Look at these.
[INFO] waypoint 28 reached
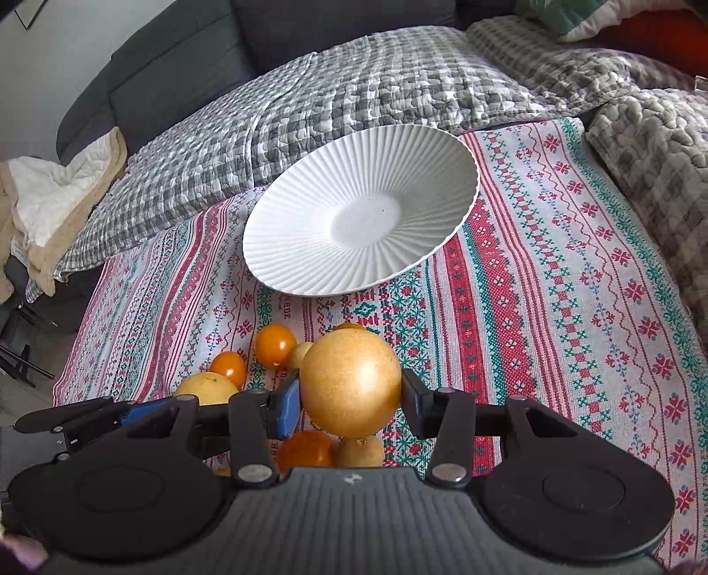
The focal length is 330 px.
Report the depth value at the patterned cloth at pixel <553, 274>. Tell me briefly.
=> 187 mm, roughly.
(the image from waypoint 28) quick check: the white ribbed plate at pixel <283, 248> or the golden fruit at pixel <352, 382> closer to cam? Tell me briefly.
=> The golden fruit is closer to the camera.
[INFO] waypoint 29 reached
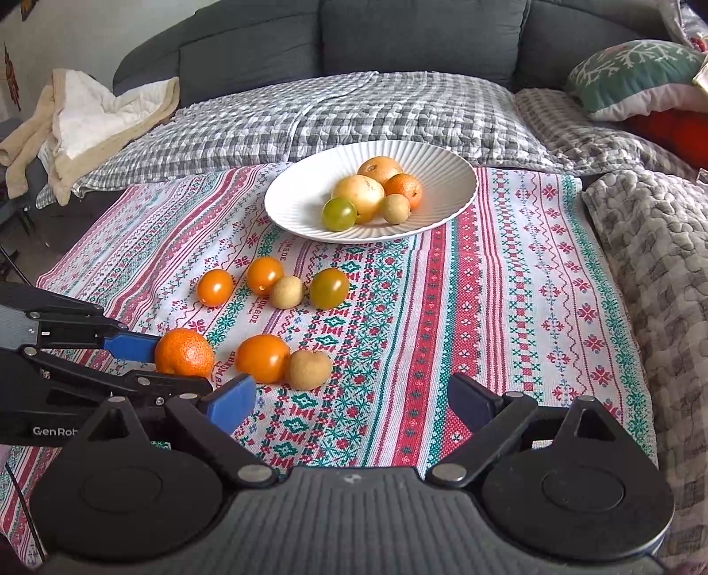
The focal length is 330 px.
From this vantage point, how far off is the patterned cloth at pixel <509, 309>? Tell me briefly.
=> 221 mm.
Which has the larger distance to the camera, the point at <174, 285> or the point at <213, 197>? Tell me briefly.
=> The point at <213, 197> is farther.
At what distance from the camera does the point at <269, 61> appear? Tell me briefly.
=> Maybe 803 mm.
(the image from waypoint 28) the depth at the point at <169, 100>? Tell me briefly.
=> That's 768 mm.
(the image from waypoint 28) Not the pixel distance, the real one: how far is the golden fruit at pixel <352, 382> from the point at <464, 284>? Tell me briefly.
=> ~127 mm
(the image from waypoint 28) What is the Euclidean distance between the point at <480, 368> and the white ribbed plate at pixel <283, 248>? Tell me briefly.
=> That's roughly 189 mm.
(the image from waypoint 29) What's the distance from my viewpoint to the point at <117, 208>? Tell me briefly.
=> Approximately 501 mm.
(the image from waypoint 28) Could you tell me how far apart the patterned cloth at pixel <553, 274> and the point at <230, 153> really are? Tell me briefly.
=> My estimate is 405 mm.
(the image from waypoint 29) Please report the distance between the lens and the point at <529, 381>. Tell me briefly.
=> Roughly 174 mm.
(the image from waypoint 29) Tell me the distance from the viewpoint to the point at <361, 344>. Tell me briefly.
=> The point at <361, 344> sits about 225 mm away.
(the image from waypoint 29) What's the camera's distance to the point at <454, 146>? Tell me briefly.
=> 363 mm, roughly.
